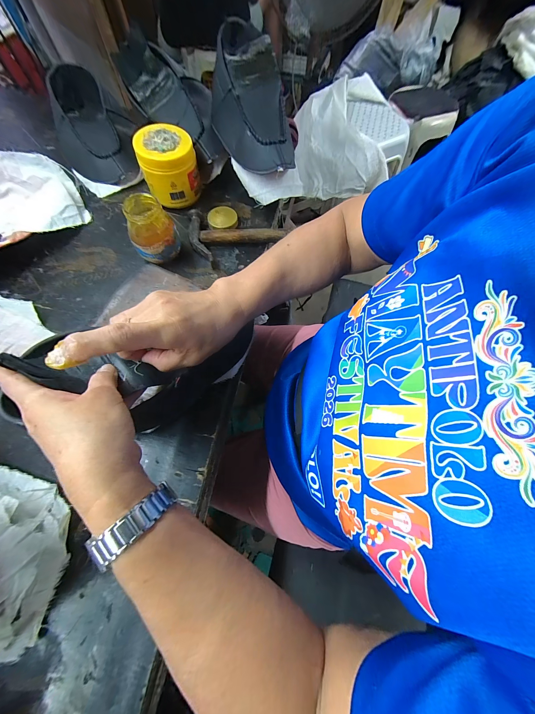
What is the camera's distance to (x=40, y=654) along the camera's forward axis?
234 millimetres

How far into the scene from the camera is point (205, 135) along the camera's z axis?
44.2 cm

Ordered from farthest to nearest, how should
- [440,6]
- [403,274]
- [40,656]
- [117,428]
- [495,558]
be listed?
[440,6] → [40,656] → [403,274] → [117,428] → [495,558]

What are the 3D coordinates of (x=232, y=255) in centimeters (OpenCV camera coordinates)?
(-6.1, -17.8, 43.3)

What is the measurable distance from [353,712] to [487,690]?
0.073m

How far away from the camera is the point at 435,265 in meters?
0.180

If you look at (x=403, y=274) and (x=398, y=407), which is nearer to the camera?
(x=398, y=407)

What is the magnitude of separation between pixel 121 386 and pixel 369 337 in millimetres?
231

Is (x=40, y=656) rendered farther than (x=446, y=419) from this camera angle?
Yes

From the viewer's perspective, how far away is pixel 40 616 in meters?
0.240

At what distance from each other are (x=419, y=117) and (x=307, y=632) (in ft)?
4.658

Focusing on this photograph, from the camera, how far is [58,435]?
6.27 inches

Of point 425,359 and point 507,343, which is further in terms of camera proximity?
point 425,359

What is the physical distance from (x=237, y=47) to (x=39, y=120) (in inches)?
20.63

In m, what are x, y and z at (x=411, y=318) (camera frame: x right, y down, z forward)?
(0.110, -0.030, 0.188)

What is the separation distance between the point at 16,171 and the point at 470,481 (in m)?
0.702

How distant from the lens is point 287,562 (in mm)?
472

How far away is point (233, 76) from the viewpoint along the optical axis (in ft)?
1.311

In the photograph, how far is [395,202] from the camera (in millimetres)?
244

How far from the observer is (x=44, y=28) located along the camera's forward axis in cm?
128.8

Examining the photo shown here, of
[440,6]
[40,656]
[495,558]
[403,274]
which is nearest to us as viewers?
[495,558]

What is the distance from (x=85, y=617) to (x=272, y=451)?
25.3cm

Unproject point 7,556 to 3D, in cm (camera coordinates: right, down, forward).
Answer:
(-23.1, 17.7, 21.8)
